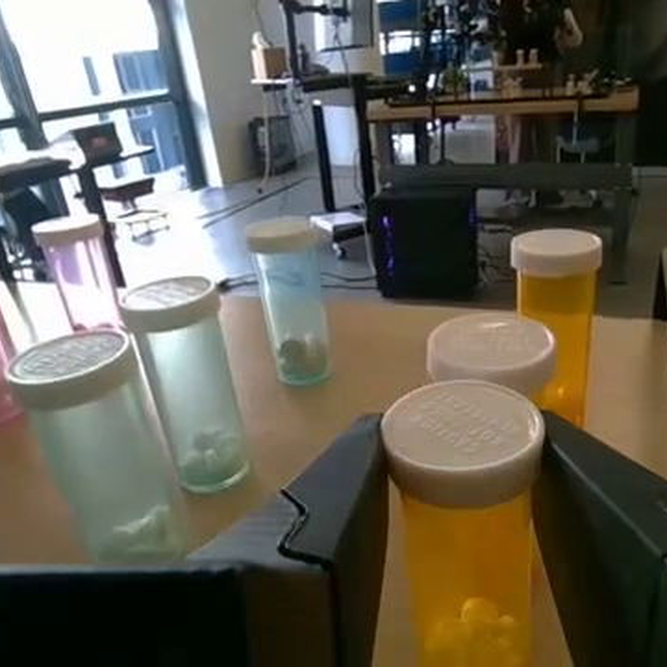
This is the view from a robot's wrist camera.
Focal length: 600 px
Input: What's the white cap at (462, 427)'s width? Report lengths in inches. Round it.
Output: around 1 inch
